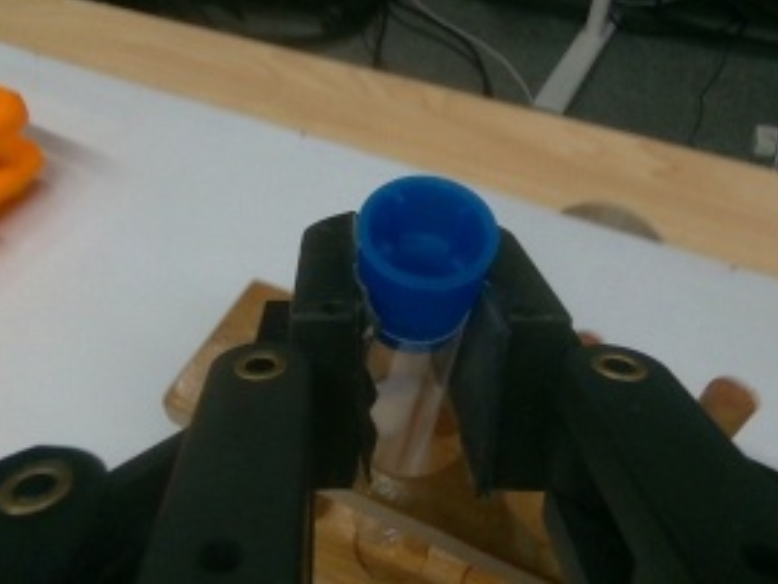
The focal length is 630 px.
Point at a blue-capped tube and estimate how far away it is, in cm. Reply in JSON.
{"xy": [423, 244], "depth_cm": 8.8}
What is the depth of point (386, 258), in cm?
8.8
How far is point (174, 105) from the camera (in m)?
0.348
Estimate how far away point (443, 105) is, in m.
0.370
